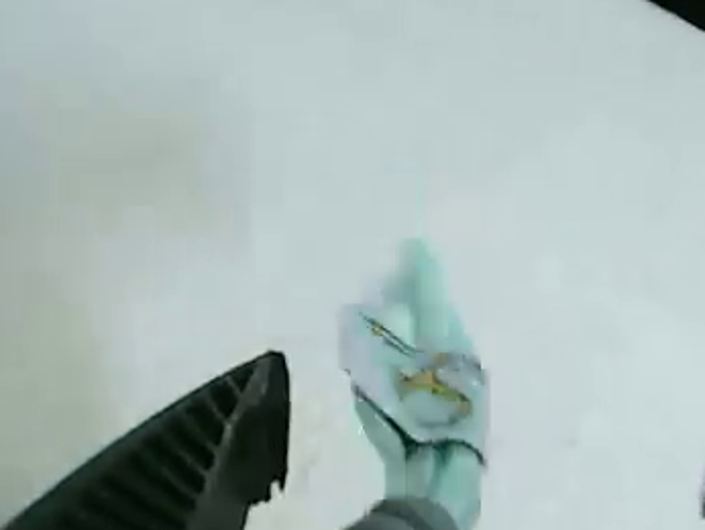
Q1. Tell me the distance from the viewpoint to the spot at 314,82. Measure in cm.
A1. 36 cm

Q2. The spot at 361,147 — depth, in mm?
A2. 356 mm

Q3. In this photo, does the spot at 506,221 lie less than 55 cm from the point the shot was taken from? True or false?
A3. true

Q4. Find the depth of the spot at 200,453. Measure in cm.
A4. 11 cm

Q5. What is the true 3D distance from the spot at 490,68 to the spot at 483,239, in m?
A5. 0.08 m

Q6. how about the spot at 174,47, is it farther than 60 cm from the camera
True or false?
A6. false

